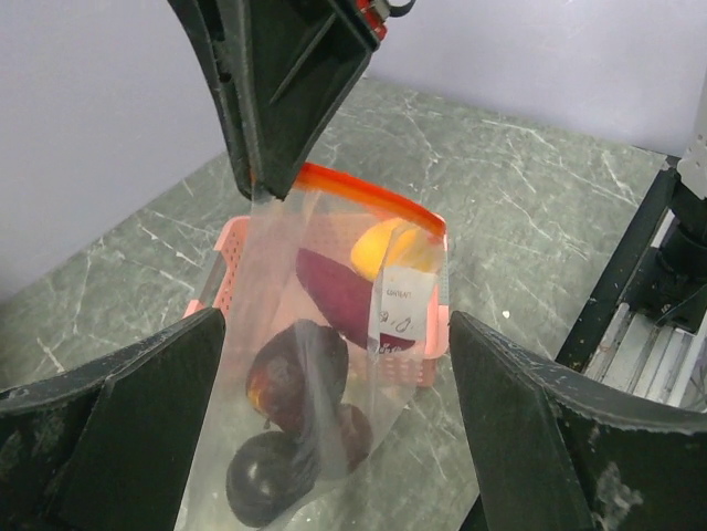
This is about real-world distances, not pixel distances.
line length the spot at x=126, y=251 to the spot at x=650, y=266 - 77.2 centimetres
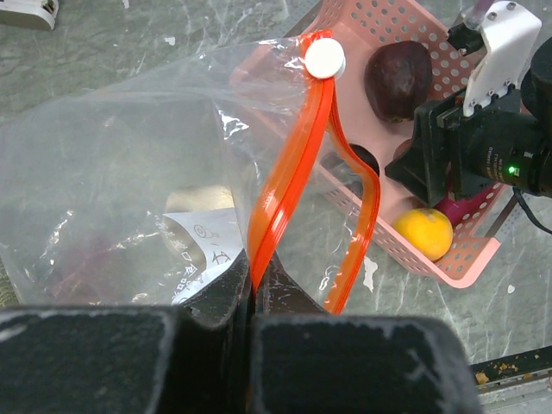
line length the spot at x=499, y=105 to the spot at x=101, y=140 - 39.1 centimetres
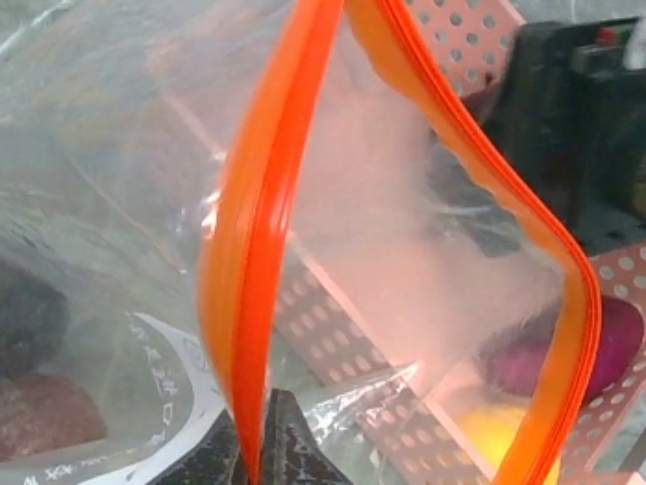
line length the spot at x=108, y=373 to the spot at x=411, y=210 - 19.4 centimetres
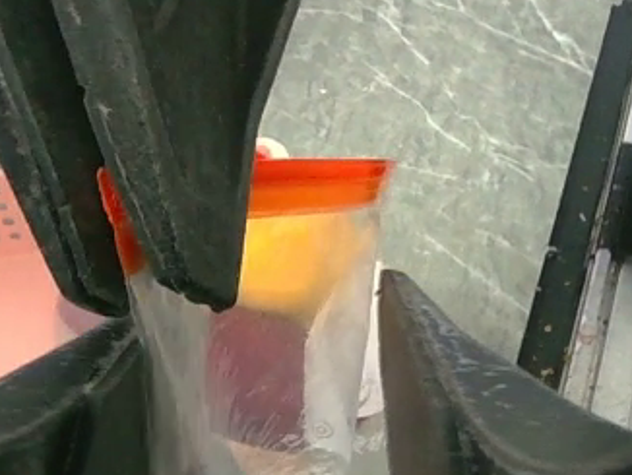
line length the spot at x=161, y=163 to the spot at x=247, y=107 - 2.4 centimetres
